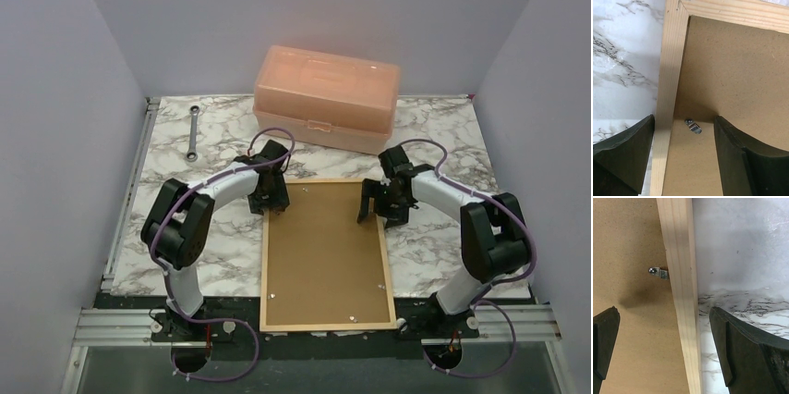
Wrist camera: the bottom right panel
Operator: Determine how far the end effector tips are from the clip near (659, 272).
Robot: The clip near (659, 272) is 3.4 centimeters away.
